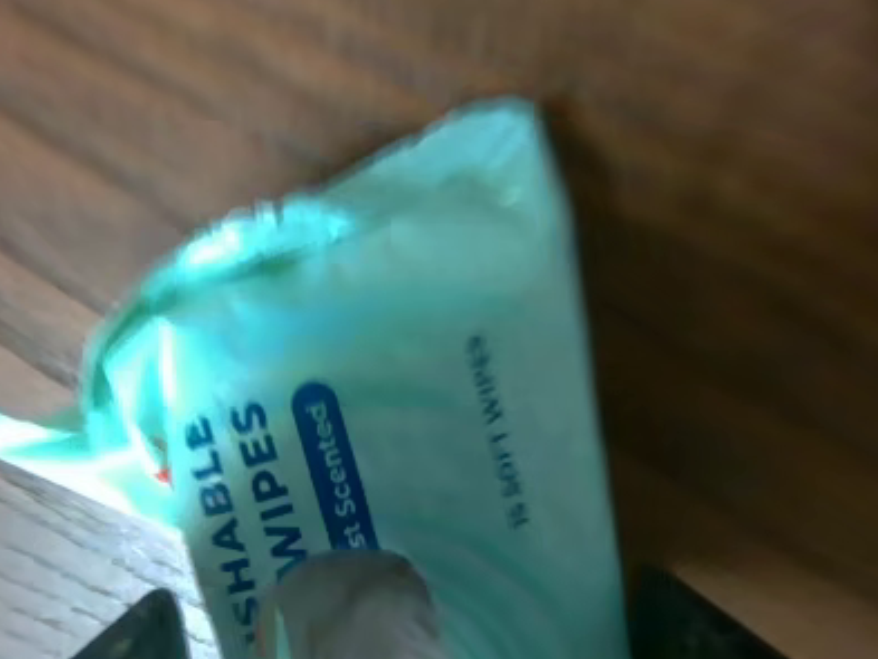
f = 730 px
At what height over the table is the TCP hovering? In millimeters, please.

17 mm

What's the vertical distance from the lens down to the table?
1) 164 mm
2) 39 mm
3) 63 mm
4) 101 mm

4

